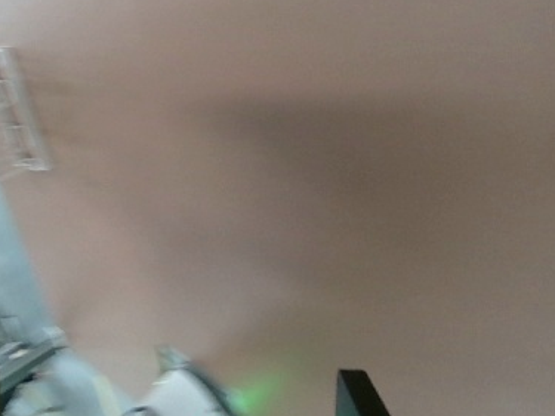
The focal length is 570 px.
lens-to-spot at [321, 274] distance (metres): 0.61
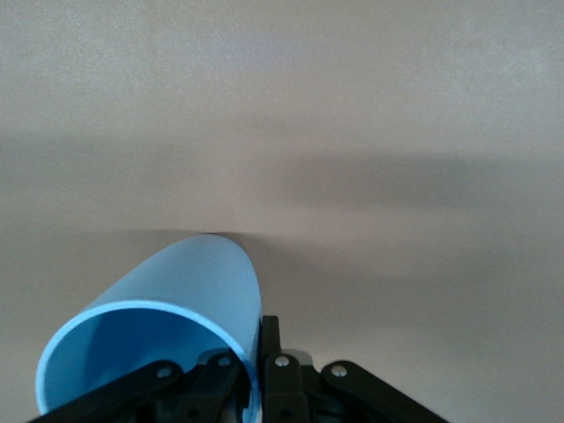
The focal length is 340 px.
lens-to-spot at [231, 163] distance (metres): 0.20
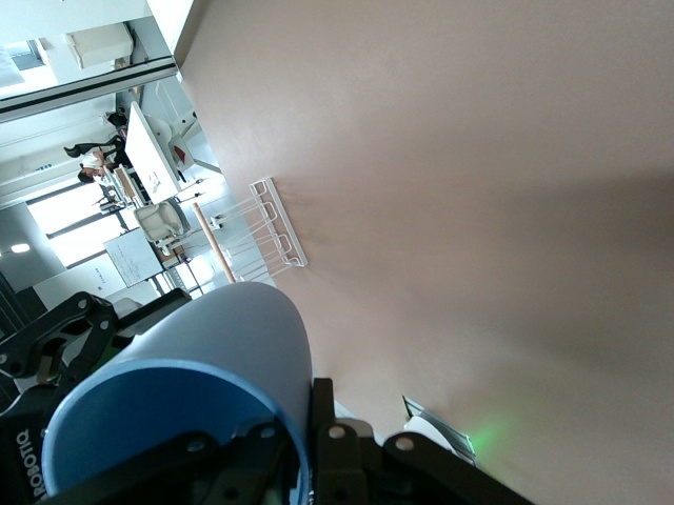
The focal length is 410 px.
lens-to-spot at [334, 458] distance (metres): 0.10
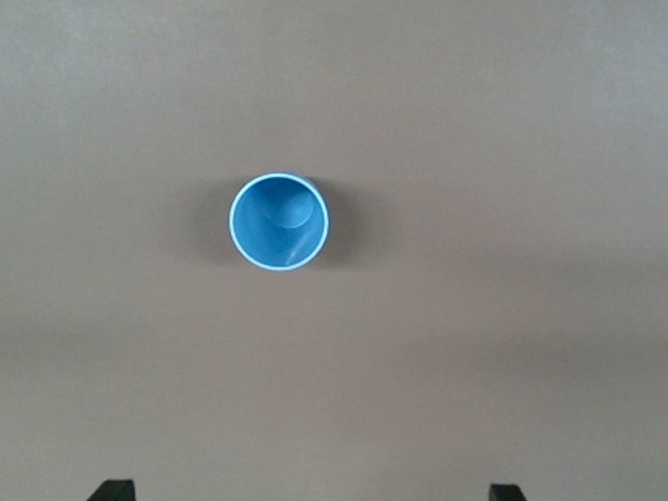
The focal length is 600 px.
lens-to-spot at [484, 174] distance (metres): 0.57
